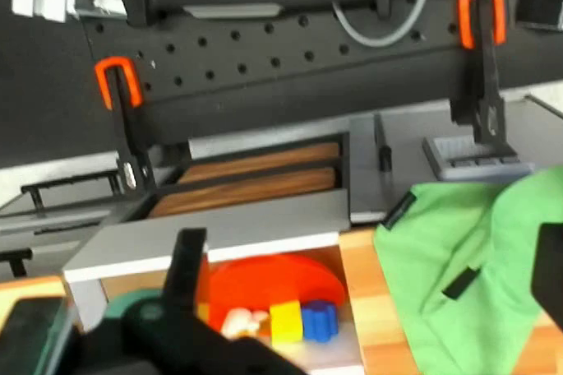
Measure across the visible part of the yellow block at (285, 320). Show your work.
Real size ≈ 4.9 cm
Opposite edges: (284, 302), (287, 342)
Apparent size = √((287 - 284)² + (342 - 302)²) = 40 px
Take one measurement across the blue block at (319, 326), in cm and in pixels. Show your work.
Real size ≈ 5.0 cm
Opposite edges: (318, 300), (321, 342)
Apparent size = √((321 - 318)² + (342 - 300)²) = 42 px
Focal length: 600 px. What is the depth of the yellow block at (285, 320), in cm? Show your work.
Distance = focal length × real size / apparent size = 600 × 4.9 / 40 = 73.5 cm
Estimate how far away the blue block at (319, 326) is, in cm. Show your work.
Distance = focal length × real size / apparent size = 600 × 5.0 / 42 = 71.4 cm
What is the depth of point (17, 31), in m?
0.490
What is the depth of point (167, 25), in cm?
44.9
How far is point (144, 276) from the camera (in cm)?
78.4
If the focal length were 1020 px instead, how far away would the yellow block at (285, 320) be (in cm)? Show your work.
Distance = focal length × real size / apparent size = 1020 × 4.9 / 40 = 125.0 cm
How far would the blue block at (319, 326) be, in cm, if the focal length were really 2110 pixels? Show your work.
Distance = focal length × real size / apparent size = 2110 × 5.0 / 42 = 251.2 cm
